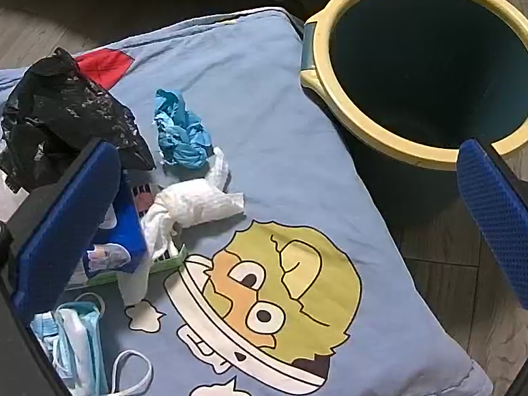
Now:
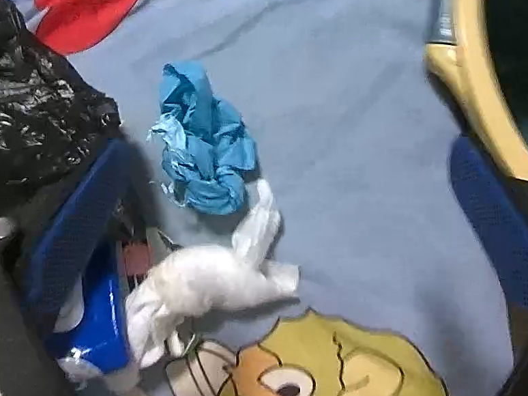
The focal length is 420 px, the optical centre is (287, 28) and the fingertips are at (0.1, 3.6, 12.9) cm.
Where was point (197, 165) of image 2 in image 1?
[180, 137]
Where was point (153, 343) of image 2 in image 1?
[161, 241]
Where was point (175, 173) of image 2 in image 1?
[168, 141]
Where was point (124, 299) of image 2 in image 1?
[140, 217]
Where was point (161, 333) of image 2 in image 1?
[166, 233]
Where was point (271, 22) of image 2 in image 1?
[212, 74]
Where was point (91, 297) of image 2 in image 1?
[120, 215]
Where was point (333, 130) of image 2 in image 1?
[254, 124]
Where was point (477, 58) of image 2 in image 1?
[328, 73]
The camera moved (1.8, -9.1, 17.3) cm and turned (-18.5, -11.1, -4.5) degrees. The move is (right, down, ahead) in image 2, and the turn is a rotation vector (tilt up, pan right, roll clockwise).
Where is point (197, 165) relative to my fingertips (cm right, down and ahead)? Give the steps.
Same point in image 1: (180, 137)
Lens distortion: small
Without the rotation = (180, 137) rotated by (18.5, 11.1, 4.5) degrees = (263, -8)
Parallax in y = -8 - 165 = -173 px
Pixels from centre = -8 - 28 = -36 px
Depth = (focal length · move down - pixels from centre · move ahead) / parallax = (420 · (-9.1) - (-36) · 17.3) / (-173) = (-3822 - (-622.8)) / (-173) = -3199.2 / (-173) = 18.5 cm
Right of the camera ≈ -4.2 cm
Down from the camera ≈ 6.4 cm
Offset = (right, down, depth) - fingertips = (-4.2, 6.4, 18.5) - (0.1, 3.6, 12.9) = (-4.3, 2.8, 5.6) cm
Is that point where the fingertips would close? no
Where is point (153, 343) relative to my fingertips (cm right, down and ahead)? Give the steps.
Same point in image 1: (161, 241)
Lens distortion: too large to triangulate
Depth ≈ 14.7 cm
Right of the camera ≈ -6.2 cm
Down from the camera ≈ 14.6 cm
Offset = (right, down, depth) - fingertips = (-6.2, 14.6, 14.7) - (0.1, 3.6, 12.9) = (-6.3, 11.0, 1.8) cm
Is that point where the fingertips would close? no
